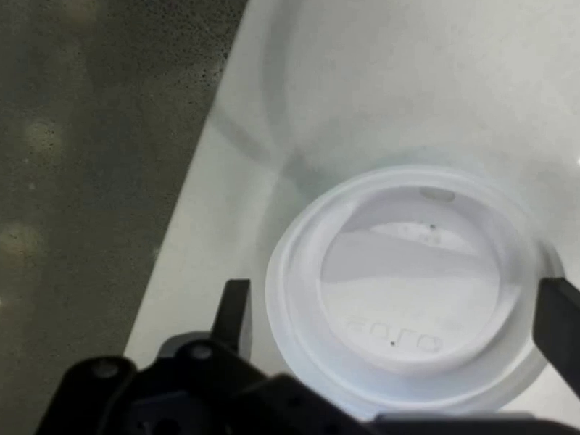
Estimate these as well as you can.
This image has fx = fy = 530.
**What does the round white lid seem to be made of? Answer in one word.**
Plastic

**need distance the styrofoam cup lid at (403, 370) to the point at (71, 227)**
123.4 centimetres

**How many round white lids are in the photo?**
There is one round white lid.

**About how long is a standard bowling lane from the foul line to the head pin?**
About 18.3 m (60 feet)

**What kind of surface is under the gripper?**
It is a smooth, white, flat surface like a tabletop, with a dark speckled floor beside it.

**camera to the point at (303, 415) distance pls**
8.7 centimetres

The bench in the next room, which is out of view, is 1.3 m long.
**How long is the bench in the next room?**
1.3 m

